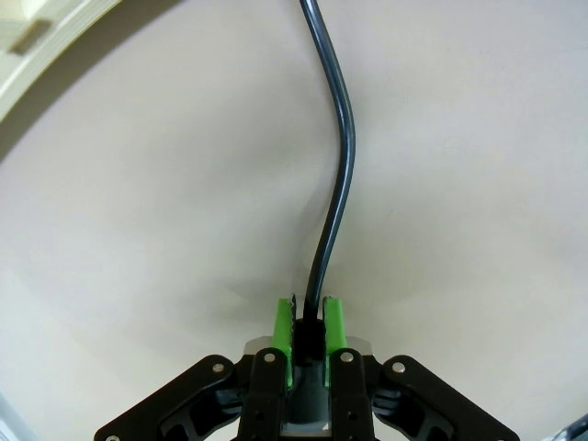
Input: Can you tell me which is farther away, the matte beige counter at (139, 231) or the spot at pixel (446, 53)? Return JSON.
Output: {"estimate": "matte beige counter at (139, 231)"}
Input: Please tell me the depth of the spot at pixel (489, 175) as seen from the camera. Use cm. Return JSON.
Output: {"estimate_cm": 13.8}
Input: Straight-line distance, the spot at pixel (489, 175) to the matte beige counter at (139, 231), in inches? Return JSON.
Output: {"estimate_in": 7.1}
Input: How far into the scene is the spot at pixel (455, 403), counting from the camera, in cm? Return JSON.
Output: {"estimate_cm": 7.7}
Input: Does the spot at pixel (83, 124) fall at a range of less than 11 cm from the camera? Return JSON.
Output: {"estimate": false}
